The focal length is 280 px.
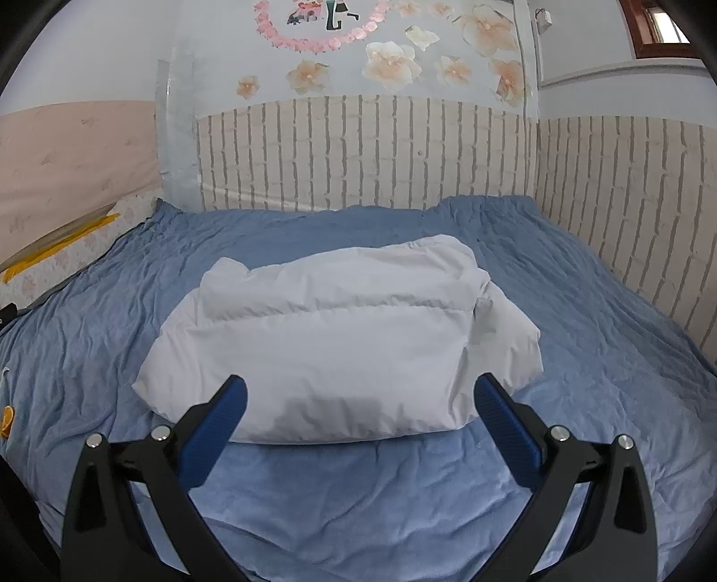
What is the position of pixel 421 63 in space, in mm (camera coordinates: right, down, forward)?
(333, -1199, 1020)

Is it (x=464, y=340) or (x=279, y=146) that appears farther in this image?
(x=279, y=146)

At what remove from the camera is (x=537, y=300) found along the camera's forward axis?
1.987 feet

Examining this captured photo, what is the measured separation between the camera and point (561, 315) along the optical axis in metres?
0.538

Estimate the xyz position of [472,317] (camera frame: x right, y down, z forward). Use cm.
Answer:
(14.9, 2.8, 33.5)

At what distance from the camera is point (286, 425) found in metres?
0.272

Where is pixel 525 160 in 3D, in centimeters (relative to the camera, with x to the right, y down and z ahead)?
(98.5, -79.1, 125.7)

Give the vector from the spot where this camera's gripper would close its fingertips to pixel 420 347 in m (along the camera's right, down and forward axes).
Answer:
(0.069, 0.021, 0.172)

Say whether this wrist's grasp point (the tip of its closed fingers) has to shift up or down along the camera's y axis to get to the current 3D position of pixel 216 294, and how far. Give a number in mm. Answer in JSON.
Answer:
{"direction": "up", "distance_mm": 38}

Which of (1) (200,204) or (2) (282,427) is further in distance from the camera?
(1) (200,204)

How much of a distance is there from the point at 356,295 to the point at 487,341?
171 mm

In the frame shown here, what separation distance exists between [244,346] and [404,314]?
0.182 meters

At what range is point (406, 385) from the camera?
28.6cm

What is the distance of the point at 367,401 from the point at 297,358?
0.283ft

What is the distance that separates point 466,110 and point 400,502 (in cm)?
160.8

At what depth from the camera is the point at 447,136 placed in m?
1.222

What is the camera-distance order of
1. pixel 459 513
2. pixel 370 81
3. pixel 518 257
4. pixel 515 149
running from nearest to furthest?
1. pixel 459 513
2. pixel 518 257
3. pixel 370 81
4. pixel 515 149

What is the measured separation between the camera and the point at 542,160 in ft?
3.764

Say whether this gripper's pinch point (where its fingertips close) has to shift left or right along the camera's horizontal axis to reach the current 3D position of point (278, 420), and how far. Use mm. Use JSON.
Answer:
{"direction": "left", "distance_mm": 88}

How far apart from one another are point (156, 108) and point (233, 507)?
6.058ft

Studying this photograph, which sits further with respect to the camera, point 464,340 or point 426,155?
point 426,155

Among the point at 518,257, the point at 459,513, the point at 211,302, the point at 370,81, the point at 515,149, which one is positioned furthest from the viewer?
the point at 515,149

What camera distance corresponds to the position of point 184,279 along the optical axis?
0.715 metres

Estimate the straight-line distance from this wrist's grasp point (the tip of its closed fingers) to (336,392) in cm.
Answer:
15.9

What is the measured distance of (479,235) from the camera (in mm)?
1024

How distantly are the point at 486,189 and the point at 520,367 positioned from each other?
1.374 meters

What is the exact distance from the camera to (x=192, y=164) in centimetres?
124.6
